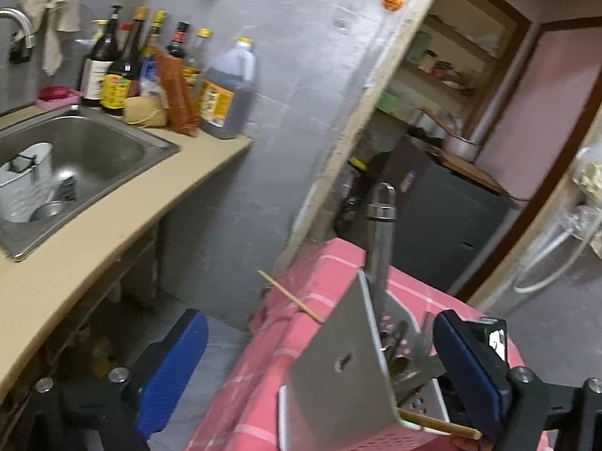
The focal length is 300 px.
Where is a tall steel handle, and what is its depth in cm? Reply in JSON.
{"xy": [380, 214], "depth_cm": 18.9}
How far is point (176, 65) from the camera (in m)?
0.48
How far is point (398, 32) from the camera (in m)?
0.60
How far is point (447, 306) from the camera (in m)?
0.50
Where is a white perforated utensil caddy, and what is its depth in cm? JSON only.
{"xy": [337, 416], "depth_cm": 16.0}
